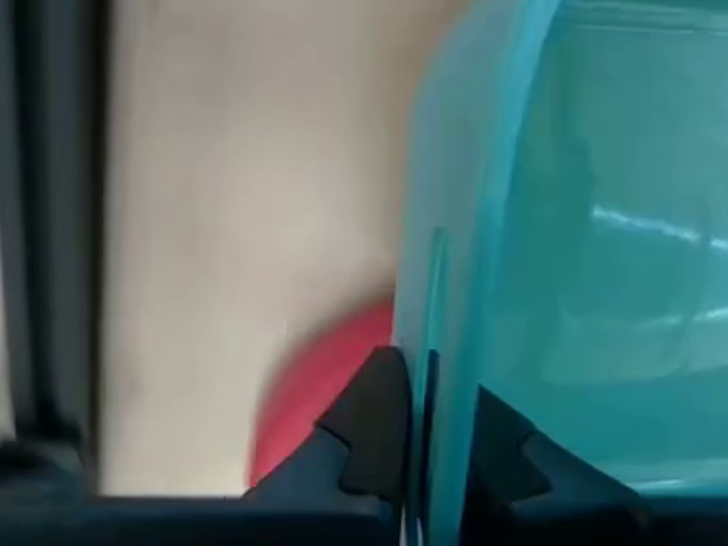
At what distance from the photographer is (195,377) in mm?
190

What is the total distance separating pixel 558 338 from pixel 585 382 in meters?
0.015

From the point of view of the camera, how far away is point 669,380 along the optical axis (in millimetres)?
158

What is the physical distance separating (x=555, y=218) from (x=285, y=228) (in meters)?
0.068

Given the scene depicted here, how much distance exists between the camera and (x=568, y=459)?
6.8 cm

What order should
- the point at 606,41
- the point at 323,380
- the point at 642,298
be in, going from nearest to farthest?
the point at 606,41 → the point at 642,298 → the point at 323,380

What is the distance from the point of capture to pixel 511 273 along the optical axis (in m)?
0.142

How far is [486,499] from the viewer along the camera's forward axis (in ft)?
0.205

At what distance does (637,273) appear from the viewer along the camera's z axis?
5.81 inches

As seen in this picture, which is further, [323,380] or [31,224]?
[323,380]

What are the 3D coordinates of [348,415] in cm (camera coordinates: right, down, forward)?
(-0.2, 1.8, 7.8)

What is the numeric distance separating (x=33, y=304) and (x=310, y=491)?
13.4cm

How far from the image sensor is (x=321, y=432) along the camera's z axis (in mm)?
73

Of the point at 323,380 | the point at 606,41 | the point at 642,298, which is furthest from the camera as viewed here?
the point at 323,380

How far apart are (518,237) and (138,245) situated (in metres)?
0.099

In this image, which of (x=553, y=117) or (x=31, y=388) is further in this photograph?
(x=31, y=388)

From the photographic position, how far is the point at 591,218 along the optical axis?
0.142 meters

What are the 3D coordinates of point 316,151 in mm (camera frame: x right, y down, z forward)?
(-12, -30, 153)

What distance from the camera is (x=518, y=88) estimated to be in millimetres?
63

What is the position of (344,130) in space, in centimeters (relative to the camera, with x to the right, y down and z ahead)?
(-0.5, -3.5, 15.0)

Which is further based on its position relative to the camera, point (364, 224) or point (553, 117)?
point (364, 224)

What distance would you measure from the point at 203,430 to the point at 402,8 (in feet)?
0.466

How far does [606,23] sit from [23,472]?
0.191m
